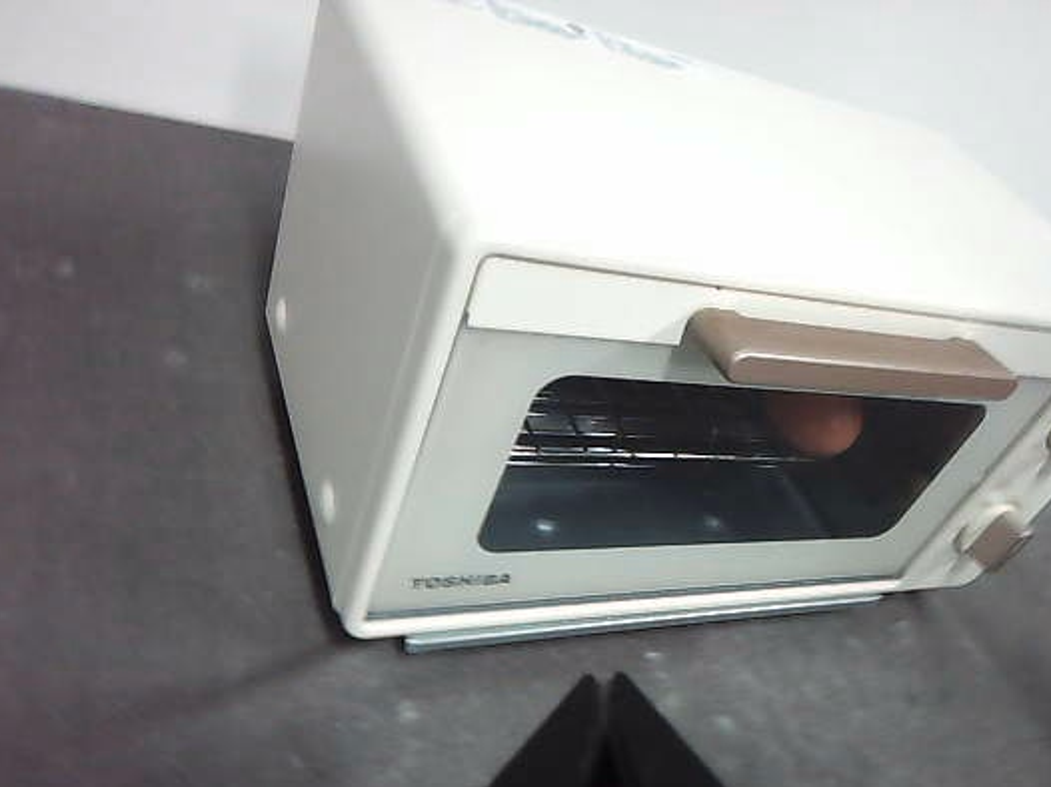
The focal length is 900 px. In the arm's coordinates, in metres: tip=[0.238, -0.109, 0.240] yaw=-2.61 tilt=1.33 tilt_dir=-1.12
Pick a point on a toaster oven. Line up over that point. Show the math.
Toaster oven: pixel (656, 338)
Going straight down, the gripper lands: below the picture
Offset right in the picture ≈ 0.026 m
Offset up in the picture ≈ 0.178 m
Picture right, in the arm's axes = (cos(yaw), sin(yaw)) = (cos(-2.61), sin(-2.61)) = (-0.862, -0.507)
Picture up, in the arm's axes = (-sin(yaw), cos(yaw)) = (0.507, -0.862)
Move = offset right * picture right + offset up * picture up = 0.026 * (-0.862, -0.507) + 0.178 * (0.507, -0.862) = (0.068, -0.167) m
Target = tip + move = (0.238, -0.109) + (0.068, -0.167) = (0.306, -0.276) m
Distance to move = sqrt(0.068^2 + (-0.167)^2) = 0.180 m
Already lined up (within 0.02 m)? 0.180 >= 0.02, so no
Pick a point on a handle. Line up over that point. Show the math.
Handle: pixel (754, 350)
Going straight down, the gripper lands: below the picture
Offset right in the picture ≈ 0.053 m
Offset up in the picture ≈ 0.167 m
Picture right, in the arm's axes = (cos(yaw), sin(yaw)) = (cos(-2.61), sin(-2.61)) = (-0.862, -0.507)
Picture up, in the arm's axes = (-sin(yaw), cos(yaw)) = (0.507, -0.862)
Move = offset right * picture right + offset up * picture up = 0.053 * (-0.862, -0.507) + 0.167 * (0.507, -0.862) = (0.039, -0.171) m
Target = tip + move = (0.238, -0.109) + (0.039, -0.171) = (0.277, -0.280) m
Distance to move = sqrt(0.039^2 + (-0.171)^2) = 0.175 m
Already lined up (within 0.02 m)? 0.175 >= 0.02, so no
